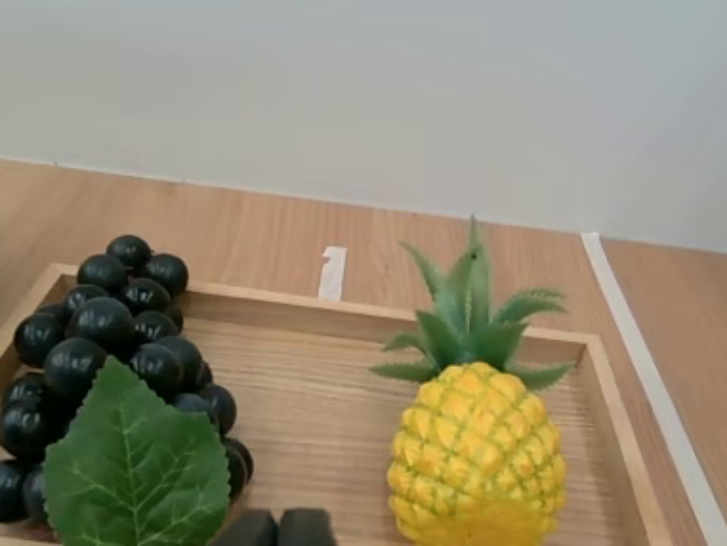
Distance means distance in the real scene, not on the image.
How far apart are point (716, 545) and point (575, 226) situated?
0.831ft

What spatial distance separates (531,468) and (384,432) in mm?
91

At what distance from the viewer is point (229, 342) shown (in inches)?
13.22

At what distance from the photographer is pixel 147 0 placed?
431 mm

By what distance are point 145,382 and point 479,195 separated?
0.969ft

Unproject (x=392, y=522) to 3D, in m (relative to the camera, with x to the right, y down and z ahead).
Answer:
(0.010, 0.090, 0.259)

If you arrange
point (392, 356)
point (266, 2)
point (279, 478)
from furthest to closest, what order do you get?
point (266, 2) → point (392, 356) → point (279, 478)

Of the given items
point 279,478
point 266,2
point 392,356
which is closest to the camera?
point 279,478

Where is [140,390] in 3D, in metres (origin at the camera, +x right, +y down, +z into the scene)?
(-0.067, 0.036, 0.221)

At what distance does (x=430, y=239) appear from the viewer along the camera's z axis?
463 mm

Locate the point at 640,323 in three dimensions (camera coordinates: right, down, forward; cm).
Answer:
(15.4, 2.9, 40.9)

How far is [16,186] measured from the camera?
1.497ft

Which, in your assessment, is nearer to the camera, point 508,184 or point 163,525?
point 163,525

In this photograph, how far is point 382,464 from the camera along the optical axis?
0.283 m

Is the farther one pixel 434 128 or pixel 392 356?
pixel 434 128

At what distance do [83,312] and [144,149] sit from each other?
25.1 cm

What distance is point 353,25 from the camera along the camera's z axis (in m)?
0.433

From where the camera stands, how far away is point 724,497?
0.988ft

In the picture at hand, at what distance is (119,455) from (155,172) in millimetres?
304

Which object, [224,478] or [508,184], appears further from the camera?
[508,184]

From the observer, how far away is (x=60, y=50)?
0.447m

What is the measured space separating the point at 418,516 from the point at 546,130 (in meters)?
0.301

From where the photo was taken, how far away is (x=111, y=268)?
30.7 centimetres
